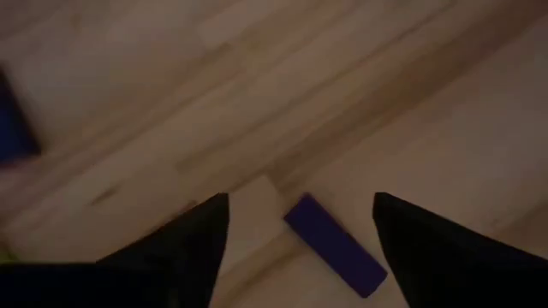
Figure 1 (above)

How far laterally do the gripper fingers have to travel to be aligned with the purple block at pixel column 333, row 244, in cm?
Right by 2.7 centimeters

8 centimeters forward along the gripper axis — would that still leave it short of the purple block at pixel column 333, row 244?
No

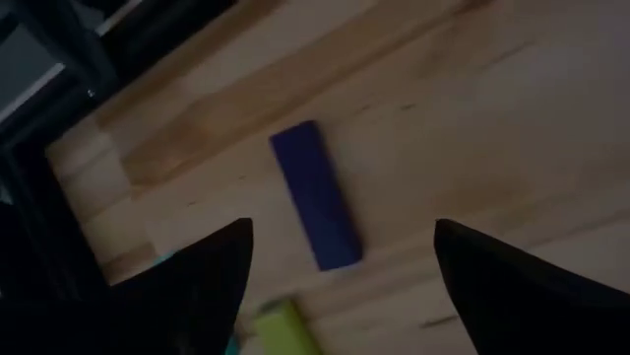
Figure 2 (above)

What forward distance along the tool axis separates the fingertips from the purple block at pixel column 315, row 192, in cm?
4.7 centimeters

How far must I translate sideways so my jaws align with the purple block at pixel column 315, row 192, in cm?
Left by 1.1 centimeters

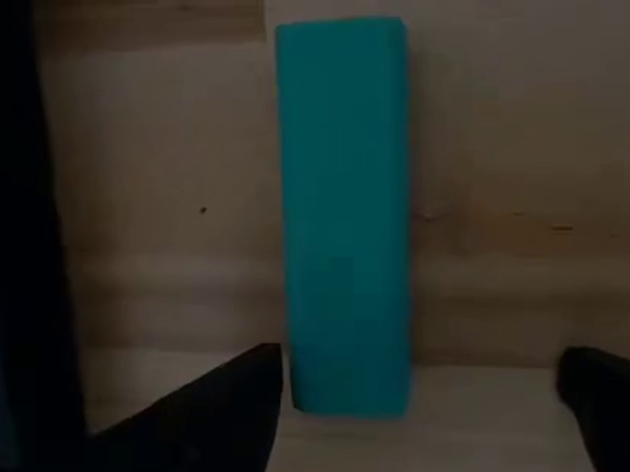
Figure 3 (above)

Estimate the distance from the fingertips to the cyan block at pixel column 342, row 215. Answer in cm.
4.1 centimeters

